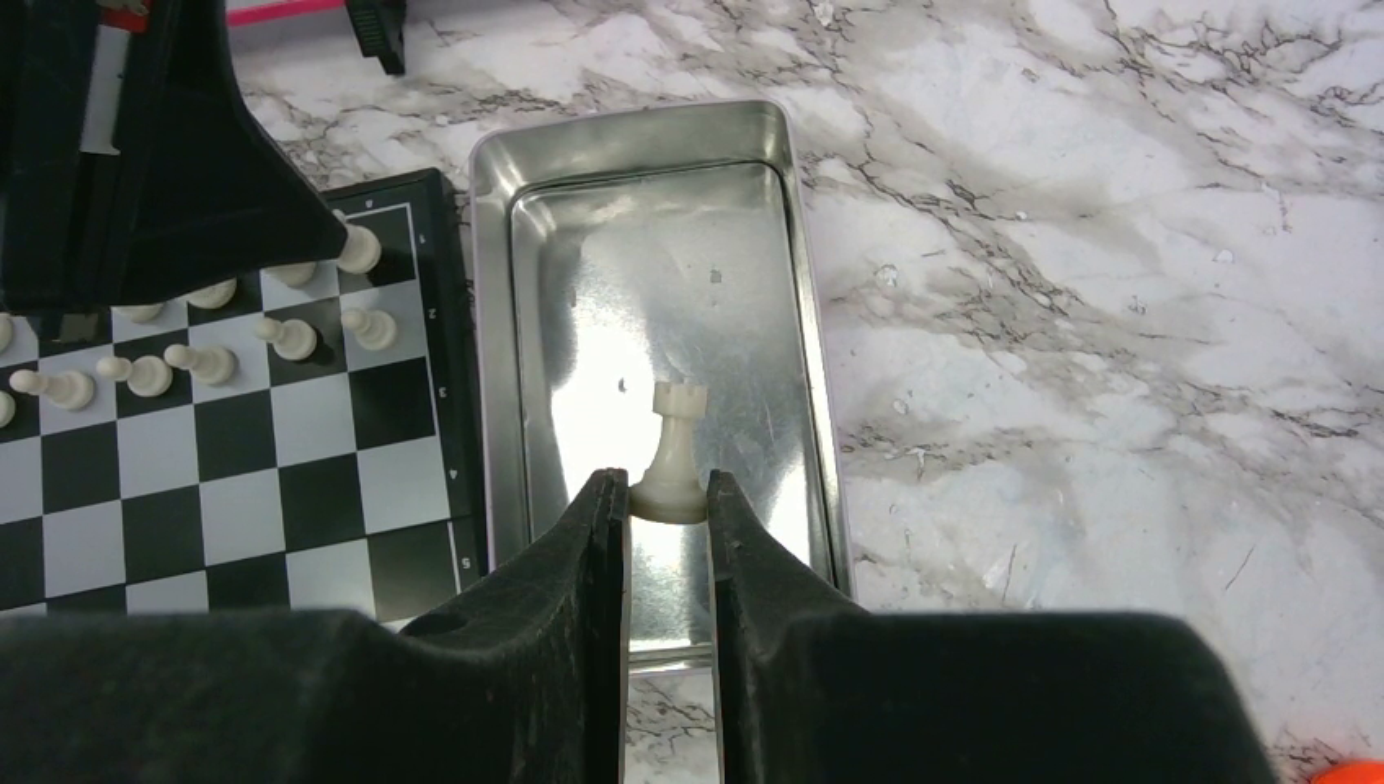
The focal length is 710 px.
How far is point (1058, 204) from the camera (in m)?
0.29
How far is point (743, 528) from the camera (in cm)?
10.7
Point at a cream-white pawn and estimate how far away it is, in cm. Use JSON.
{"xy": [69, 387], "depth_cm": 27.5}
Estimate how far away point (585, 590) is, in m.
0.09
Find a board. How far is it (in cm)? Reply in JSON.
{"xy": [276, 489], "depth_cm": 26.9}
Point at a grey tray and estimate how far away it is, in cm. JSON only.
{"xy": [647, 270], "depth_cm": 28.9}
